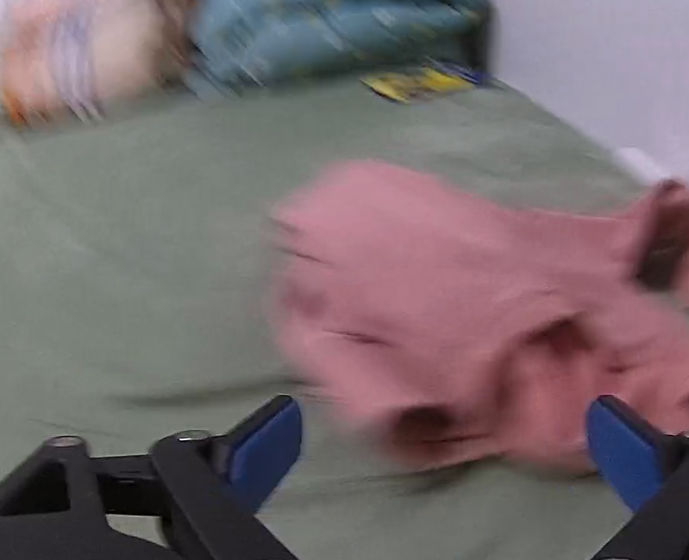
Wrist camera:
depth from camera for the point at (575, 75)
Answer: About 83.3 cm from the camera.
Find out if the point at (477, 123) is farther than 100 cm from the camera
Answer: no
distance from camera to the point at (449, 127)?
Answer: The point at (449, 127) sits about 69.2 cm away.
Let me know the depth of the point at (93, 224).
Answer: About 49.5 cm.
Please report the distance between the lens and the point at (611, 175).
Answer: Roughly 57.3 cm.
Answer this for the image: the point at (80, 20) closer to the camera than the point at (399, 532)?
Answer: no
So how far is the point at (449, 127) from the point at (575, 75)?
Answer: About 30.5 cm, straight-line.
